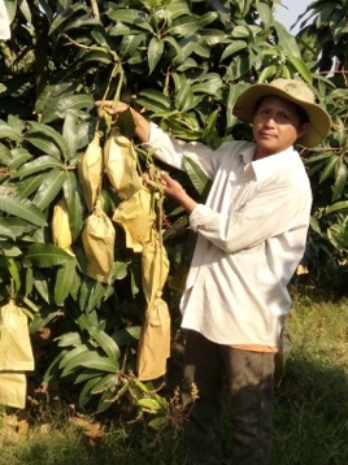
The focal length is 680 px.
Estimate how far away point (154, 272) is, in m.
2.209
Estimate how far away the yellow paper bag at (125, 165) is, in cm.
207.6
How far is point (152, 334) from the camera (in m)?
2.316
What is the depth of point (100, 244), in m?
2.125
